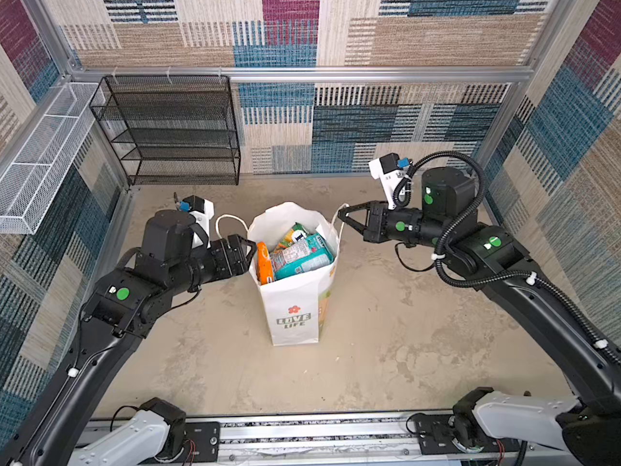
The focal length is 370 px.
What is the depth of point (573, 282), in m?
0.863
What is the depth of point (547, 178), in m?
0.946
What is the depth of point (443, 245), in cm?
51.4
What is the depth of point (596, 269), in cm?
79.8
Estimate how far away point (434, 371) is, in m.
0.843
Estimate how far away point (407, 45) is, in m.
0.944
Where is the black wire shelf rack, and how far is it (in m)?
(164, 130), 1.124 m
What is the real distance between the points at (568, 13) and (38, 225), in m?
1.240
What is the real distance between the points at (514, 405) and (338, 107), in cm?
83.1
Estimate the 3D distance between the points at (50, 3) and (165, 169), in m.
0.541
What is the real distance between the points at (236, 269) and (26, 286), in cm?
51.9
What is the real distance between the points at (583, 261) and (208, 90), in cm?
102.1
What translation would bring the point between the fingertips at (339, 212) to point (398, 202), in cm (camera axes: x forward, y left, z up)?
-8.2, -8.5, 1.8
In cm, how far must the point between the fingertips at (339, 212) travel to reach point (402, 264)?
14.5
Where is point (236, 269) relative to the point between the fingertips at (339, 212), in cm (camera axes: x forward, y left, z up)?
-7.6, 18.2, -9.3
